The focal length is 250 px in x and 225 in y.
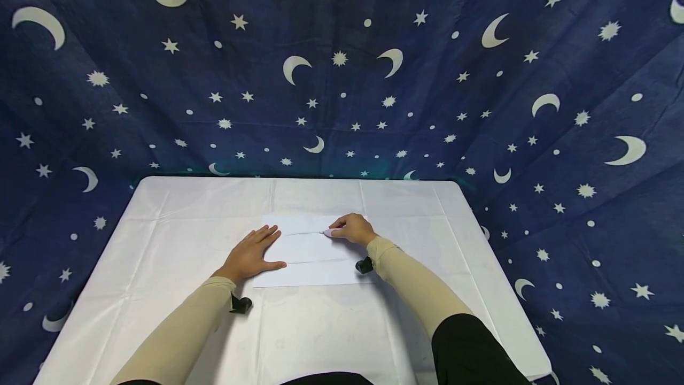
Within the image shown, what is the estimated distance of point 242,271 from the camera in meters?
0.55

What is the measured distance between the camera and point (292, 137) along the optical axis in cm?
70.3

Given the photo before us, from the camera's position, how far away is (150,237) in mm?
616

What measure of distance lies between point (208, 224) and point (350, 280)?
407mm

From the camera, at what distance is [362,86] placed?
1.971ft

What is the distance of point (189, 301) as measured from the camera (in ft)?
1.39

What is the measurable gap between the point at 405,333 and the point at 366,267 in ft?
0.63

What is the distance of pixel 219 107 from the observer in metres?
0.60

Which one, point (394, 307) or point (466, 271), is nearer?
point (394, 307)

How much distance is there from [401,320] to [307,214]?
1.241 ft

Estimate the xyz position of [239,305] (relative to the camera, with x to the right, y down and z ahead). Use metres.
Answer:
(-0.201, 0.251, 0.498)

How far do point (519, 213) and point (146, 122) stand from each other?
1028 millimetres

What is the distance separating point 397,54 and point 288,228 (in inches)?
20.98

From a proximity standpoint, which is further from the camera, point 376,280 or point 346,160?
point 346,160

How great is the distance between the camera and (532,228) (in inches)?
26.42

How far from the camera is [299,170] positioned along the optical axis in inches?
31.63

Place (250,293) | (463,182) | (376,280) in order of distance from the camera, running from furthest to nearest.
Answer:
(463,182)
(376,280)
(250,293)

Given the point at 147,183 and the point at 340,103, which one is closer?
the point at 340,103

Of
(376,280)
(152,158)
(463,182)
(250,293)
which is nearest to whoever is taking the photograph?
(250,293)

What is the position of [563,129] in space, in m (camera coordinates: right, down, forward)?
(0.514, -0.162, 0.573)

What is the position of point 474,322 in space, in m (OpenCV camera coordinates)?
(0.184, 0.197, 0.340)

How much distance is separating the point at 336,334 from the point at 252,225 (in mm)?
361

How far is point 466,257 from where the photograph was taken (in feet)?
2.31
